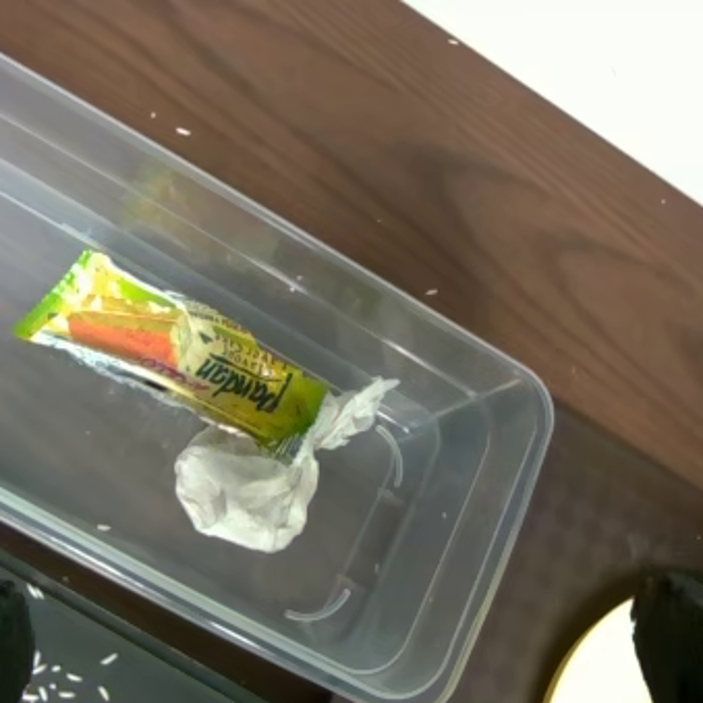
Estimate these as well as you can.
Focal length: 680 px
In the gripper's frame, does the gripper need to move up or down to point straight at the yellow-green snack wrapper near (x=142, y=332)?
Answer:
down
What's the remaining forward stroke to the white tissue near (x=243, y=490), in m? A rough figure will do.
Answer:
0.16 m
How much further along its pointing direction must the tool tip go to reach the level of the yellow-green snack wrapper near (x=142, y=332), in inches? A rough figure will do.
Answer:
8 in
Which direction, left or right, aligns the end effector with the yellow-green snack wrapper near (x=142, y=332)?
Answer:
left
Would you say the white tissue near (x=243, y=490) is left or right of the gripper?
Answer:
left
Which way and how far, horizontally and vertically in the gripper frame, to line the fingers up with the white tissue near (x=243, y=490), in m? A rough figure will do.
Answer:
left 0.04 m and down 0.10 m
